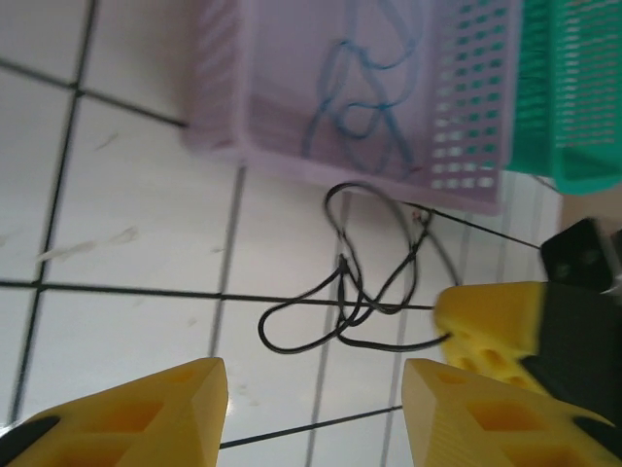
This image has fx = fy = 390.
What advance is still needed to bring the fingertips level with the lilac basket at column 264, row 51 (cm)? Looks like 21.7 cm.
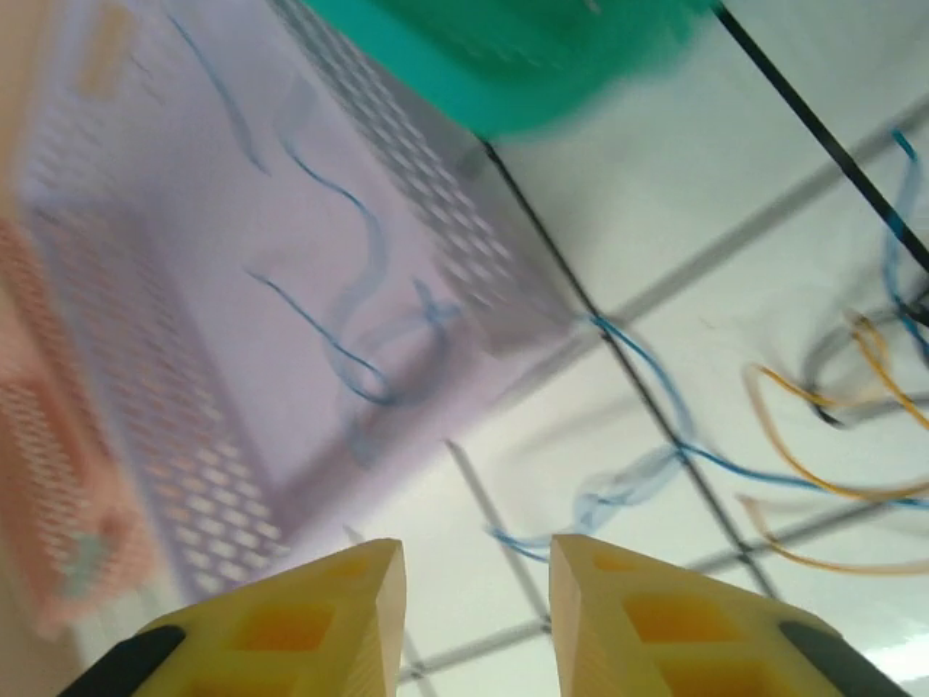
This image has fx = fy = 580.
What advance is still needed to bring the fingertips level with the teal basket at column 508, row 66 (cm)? Looks like 9.9 cm.
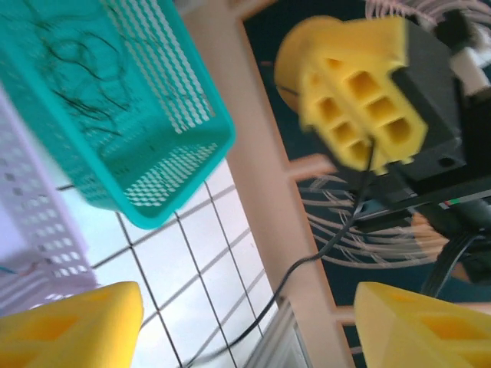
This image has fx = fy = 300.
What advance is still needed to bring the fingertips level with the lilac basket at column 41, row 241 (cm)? Looks like 16.8 cm.
